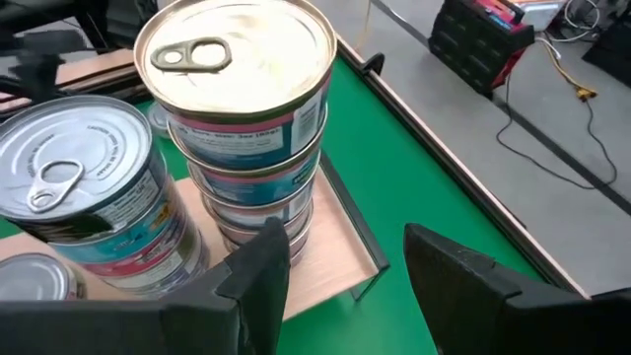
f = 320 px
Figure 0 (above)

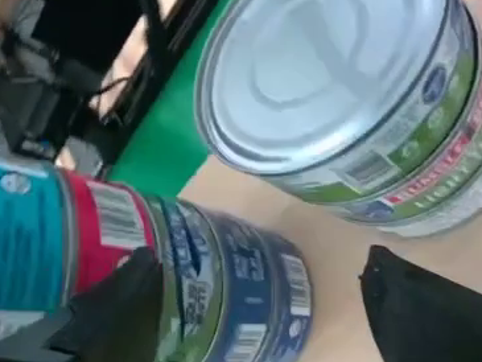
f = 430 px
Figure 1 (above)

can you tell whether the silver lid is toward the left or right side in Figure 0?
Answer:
left
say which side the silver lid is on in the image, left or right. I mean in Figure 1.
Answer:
right
